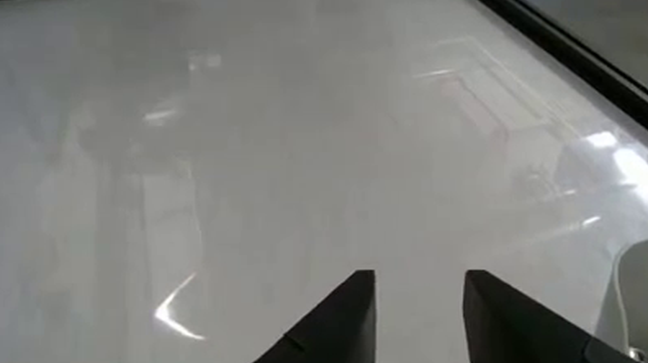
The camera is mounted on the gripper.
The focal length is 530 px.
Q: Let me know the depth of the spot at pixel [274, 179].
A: Measured from the camera, the spot at pixel [274, 179] is 36.0 cm away.
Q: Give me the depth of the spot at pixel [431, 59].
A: The depth of the spot at pixel [431, 59] is 47.7 cm.
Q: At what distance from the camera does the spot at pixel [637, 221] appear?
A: The spot at pixel [637, 221] is at a depth of 30.7 cm.
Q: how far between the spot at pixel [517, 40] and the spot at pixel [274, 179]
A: In the real scene, the spot at pixel [517, 40] and the spot at pixel [274, 179] are separated by 29.1 cm, point to point.
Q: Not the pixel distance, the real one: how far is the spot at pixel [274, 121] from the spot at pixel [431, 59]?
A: The spot at pixel [274, 121] and the spot at pixel [431, 59] are 16.2 cm apart.
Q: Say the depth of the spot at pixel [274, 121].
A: The camera depth at the spot at pixel [274, 121] is 41.3 cm.
